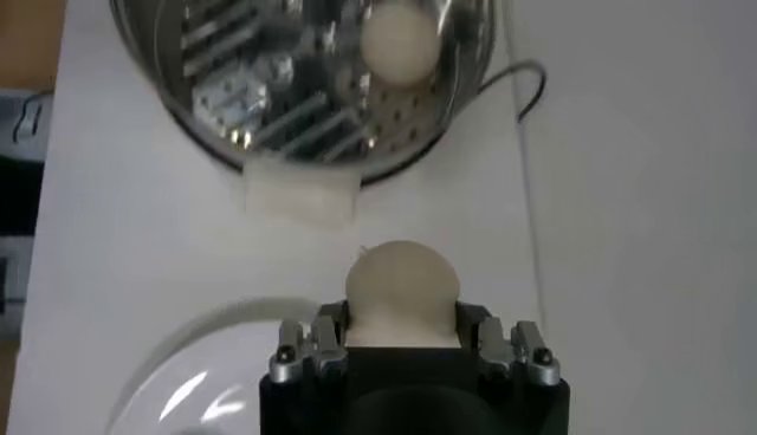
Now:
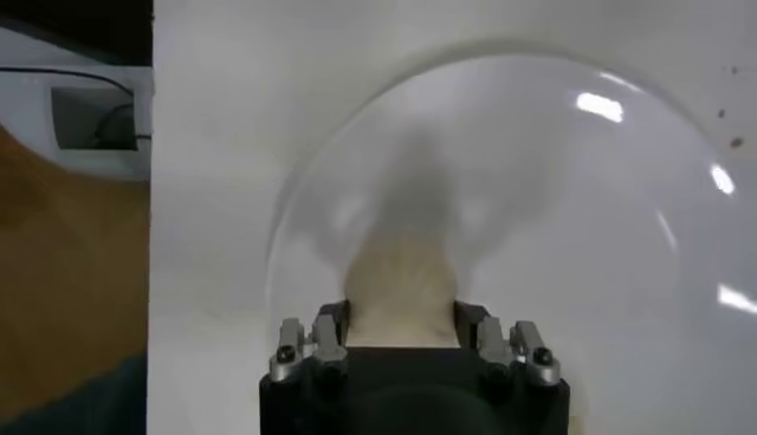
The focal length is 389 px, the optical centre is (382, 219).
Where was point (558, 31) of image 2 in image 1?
[295, 288]
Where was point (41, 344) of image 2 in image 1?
out of view
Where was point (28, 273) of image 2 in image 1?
out of view
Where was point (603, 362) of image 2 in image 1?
out of view
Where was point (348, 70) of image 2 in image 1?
[161, 324]
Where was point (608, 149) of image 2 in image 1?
hidden
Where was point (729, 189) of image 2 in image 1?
hidden
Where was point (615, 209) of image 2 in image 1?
hidden
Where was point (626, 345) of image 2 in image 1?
out of view
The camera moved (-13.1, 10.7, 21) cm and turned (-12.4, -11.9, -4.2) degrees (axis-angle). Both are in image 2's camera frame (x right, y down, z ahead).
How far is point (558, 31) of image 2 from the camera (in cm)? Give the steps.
Match in image 1: (295, 288)
Lens distortion: small
Without the rotation = (295, 288) rotated by (12.4, 11.9, 4.2) degrees = (376, 199)
Shift in x = 376 - 558 = -182 px
Pixels from centre = 376 - 382 = -6 px
Depth = (focal length · move right - pixels from centre · move ahead) / shift = (389 · (-13.1) - (-6) · 21) / (-182) = (-5095.9 - (-126)) / (-182) = -4969.9 / (-182) = 27.3 cm
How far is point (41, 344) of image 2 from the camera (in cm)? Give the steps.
Match in image 1: out of view, so can't triangulate
Depth by eye ≈ 102.2 cm
